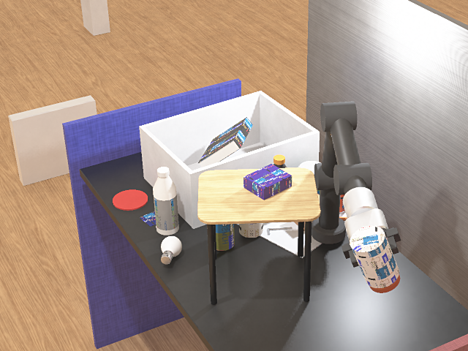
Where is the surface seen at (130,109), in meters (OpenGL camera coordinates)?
(-0.312, 0.199, -2.636)

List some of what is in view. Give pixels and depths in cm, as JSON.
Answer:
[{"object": "bulb", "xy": [170, 248], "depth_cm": 216.5}, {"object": "book", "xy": [226, 143], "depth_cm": 233.8}]

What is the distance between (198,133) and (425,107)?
0.65 metres

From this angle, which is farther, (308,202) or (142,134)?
(142,134)

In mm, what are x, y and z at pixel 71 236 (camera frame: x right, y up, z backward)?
(-667, -250, -3588)

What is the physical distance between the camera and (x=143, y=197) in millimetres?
2429

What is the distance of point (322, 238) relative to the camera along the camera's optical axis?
2217mm

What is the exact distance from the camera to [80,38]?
5341mm

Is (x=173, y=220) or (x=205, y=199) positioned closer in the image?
(x=205, y=199)

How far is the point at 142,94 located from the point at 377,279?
3.13 meters

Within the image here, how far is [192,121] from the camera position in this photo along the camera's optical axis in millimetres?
2508

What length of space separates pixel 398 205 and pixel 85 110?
1794mm

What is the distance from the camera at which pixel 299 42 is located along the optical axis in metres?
5.21

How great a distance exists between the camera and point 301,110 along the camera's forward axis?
4470 millimetres

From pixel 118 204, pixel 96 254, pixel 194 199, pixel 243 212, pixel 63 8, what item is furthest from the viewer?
pixel 63 8

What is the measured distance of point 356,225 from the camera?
5.845 ft

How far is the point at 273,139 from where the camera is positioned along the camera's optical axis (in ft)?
8.52

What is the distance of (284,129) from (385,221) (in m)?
0.80
